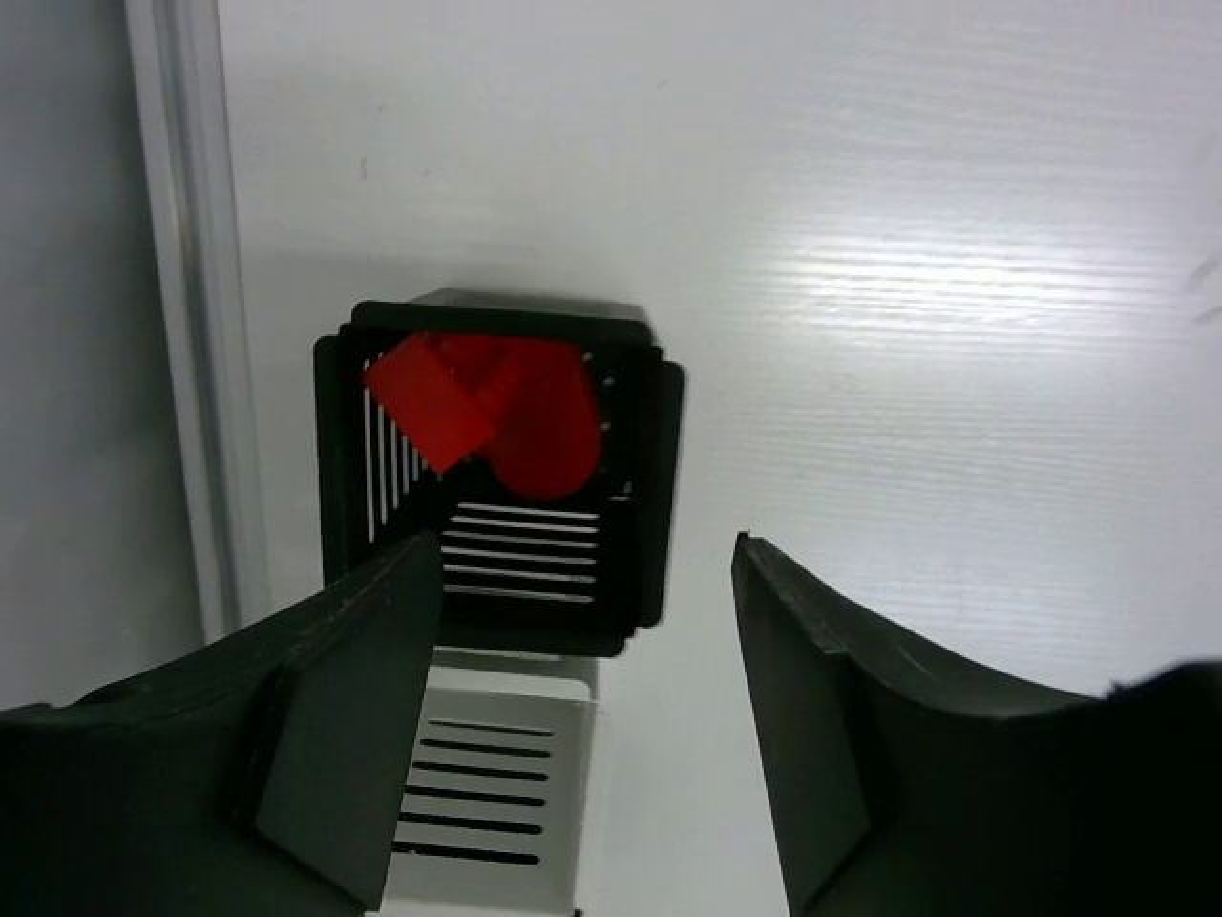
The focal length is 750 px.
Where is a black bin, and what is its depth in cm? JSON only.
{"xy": [562, 577], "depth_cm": 21.9}
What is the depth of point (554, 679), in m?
0.199
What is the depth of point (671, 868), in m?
0.346
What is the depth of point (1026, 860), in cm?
5.0
